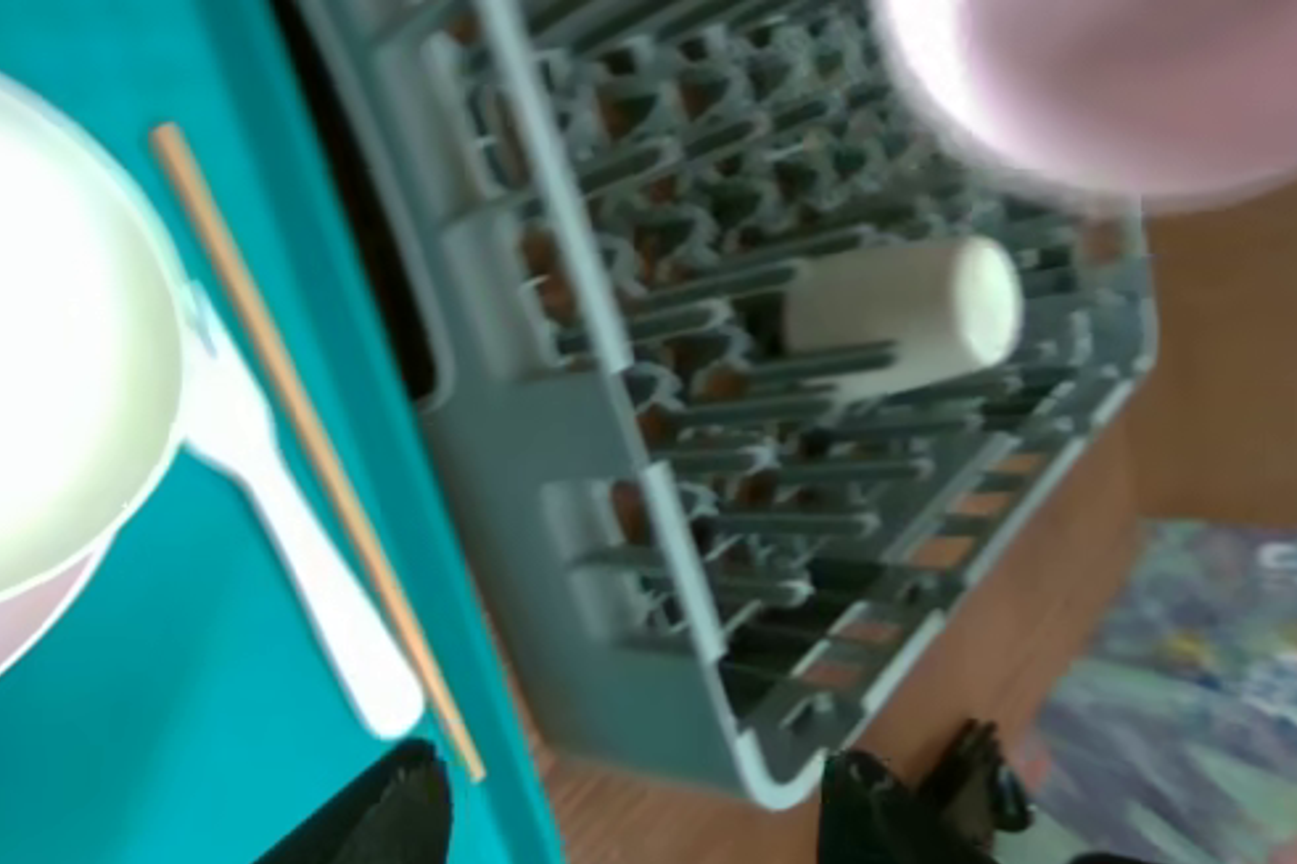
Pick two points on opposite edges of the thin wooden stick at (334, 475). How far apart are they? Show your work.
Actual span ≈ 23.8 cm
Opposite edges: (161, 128), (484, 774)
Span in pixels = √((484 − 161)² + (774 − 128)²) = 722 px
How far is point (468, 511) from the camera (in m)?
0.308
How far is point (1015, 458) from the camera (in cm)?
49.5
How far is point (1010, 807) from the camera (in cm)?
58.1
